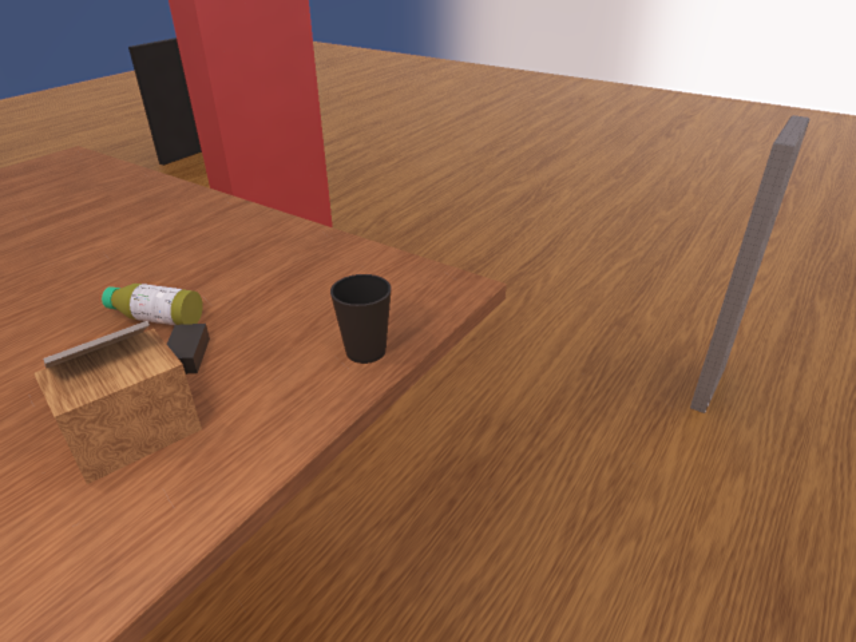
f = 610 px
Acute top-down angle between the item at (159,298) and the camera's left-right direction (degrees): 14 degrees
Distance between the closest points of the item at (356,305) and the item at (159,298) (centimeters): 21.0 cm
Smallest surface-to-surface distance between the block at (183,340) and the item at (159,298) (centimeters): 1.2 cm
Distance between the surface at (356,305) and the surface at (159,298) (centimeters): 28.7 cm
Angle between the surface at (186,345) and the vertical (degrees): 90 degrees
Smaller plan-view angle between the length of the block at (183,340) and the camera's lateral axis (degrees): 85 degrees
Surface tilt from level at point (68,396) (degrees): 0 degrees
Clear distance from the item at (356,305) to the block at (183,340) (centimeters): 17.4 cm
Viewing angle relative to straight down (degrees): 55 degrees
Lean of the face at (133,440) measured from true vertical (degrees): 0 degrees
